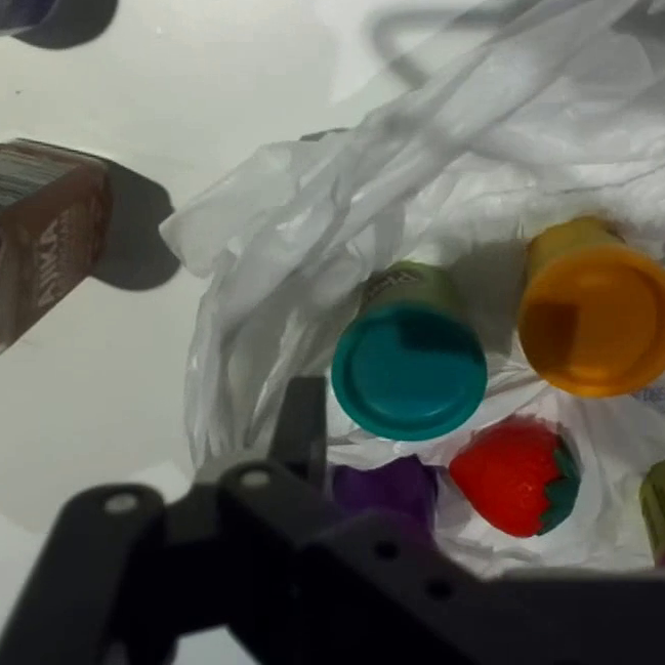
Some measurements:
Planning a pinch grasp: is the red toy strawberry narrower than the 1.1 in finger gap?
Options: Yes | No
No
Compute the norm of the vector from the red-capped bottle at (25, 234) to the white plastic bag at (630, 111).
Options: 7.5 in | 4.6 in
7.5 in
